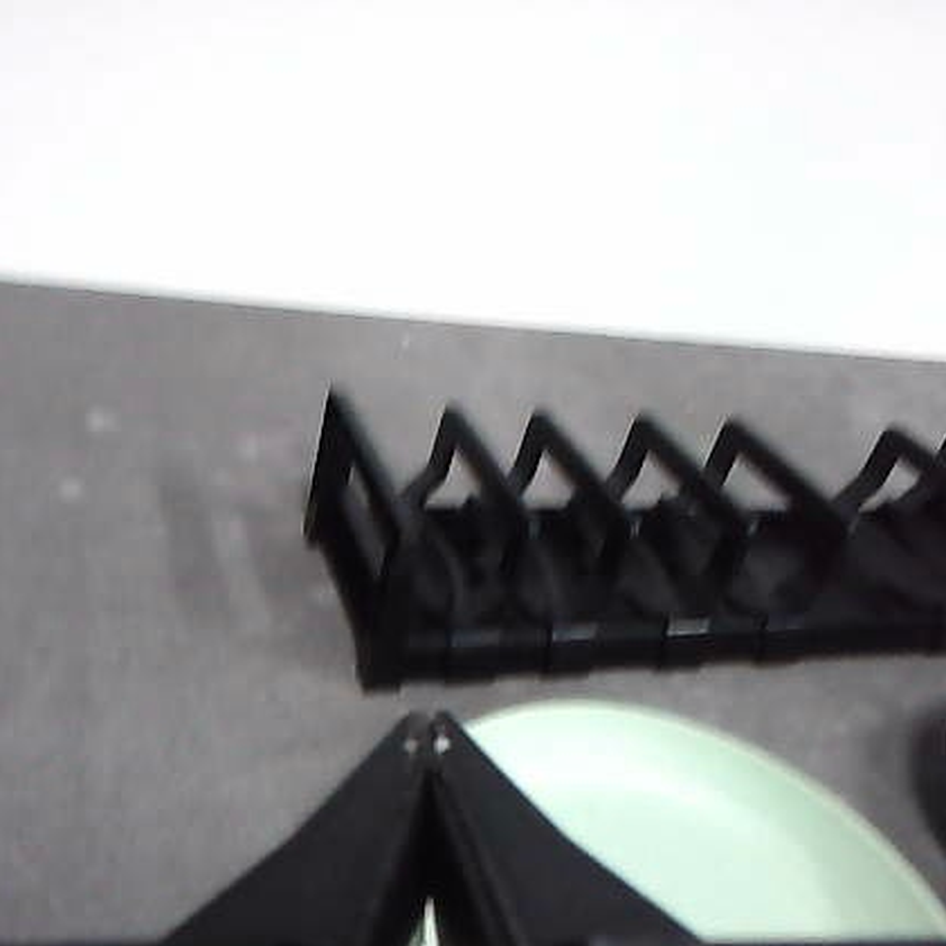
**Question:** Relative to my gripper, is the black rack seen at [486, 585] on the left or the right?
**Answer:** right

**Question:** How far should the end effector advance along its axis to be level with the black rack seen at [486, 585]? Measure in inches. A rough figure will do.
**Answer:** 11 inches

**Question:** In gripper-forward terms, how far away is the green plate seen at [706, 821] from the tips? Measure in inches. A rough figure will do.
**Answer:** 8 inches

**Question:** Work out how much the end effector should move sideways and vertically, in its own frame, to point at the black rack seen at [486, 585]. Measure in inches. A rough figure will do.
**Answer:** right: 1 inch and down: 4 inches

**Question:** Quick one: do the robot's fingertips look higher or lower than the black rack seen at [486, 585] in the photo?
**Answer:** lower

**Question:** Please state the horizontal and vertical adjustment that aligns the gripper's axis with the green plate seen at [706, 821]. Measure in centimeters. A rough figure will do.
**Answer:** right: 11 centimeters and down: 16 centimeters

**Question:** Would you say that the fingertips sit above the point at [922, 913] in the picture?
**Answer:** yes

